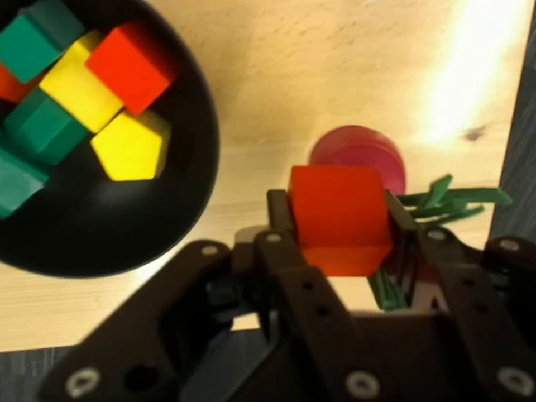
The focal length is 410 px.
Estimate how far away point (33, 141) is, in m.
0.252
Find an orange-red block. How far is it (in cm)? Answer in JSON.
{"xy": [340, 211], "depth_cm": 15.6}
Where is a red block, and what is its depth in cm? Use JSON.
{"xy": [129, 62], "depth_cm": 21.8}
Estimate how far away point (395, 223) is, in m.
0.145
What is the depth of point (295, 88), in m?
0.278
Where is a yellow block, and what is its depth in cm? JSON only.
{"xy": [72, 85], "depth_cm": 23.4}
